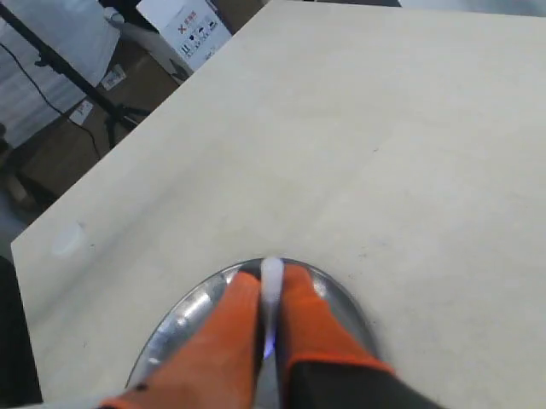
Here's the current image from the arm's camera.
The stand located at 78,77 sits 1220 mm from the camera.
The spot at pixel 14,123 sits 1294 mm from the camera.
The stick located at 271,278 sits 106 mm from the camera.
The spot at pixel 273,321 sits 100 mm from the camera.
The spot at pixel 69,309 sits 583 mm from the camera.
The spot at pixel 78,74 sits 1222 mm from the camera.
